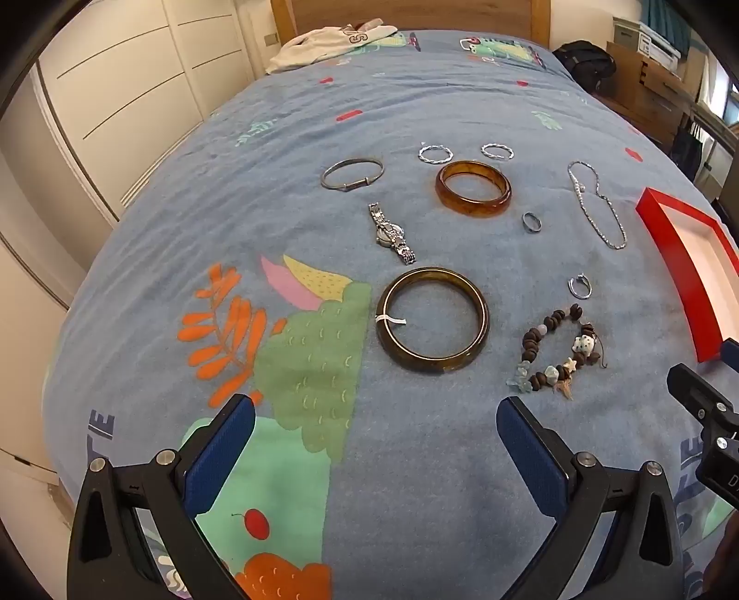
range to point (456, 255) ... 211 mm
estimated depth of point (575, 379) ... 153 mm
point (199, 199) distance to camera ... 309 mm
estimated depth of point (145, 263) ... 268 mm
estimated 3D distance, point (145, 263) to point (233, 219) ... 141 mm
